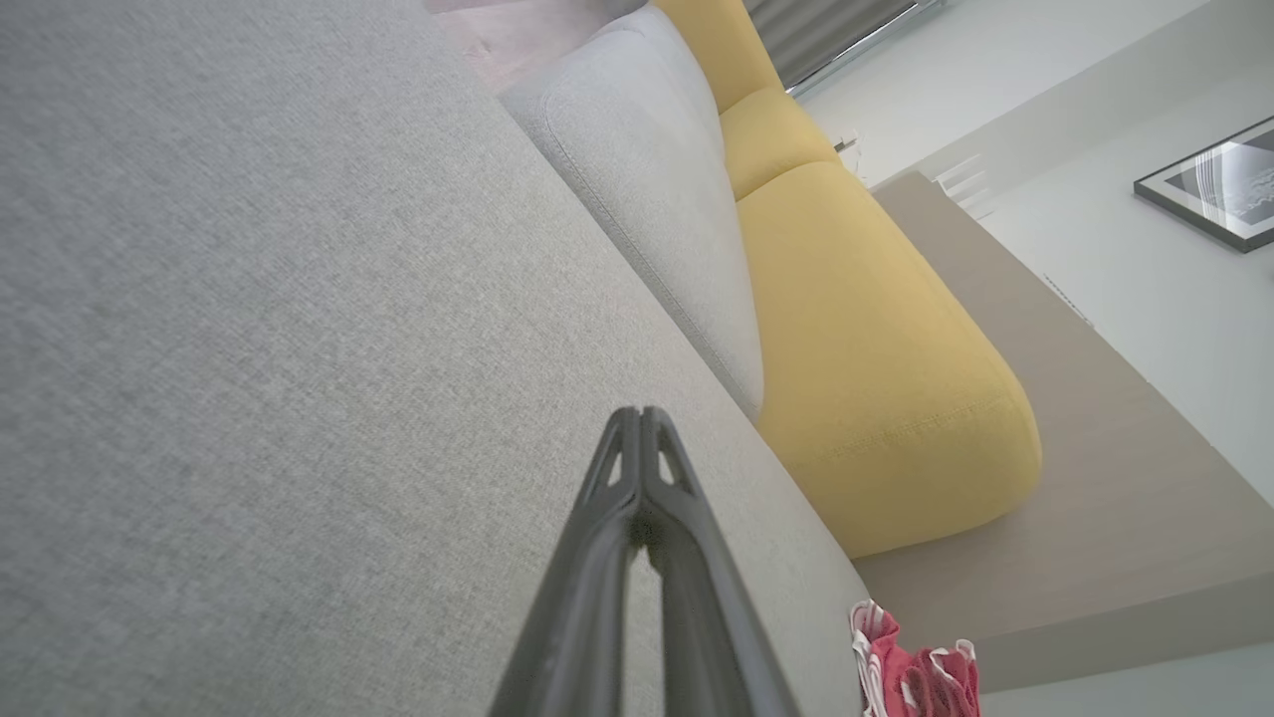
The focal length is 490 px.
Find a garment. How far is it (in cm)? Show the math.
Location: (911, 677)
Edges: (857, 658), (975, 658)
Apparent size = 975 - 857 = 118 px
Physical size ≈ 10.1 cm
Depth = focal length × physical size / apparent size = 490 × 10.1 / 118 = 41.9 cm
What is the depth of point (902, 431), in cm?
68.6
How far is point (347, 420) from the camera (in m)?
0.15
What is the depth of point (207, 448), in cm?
11.9
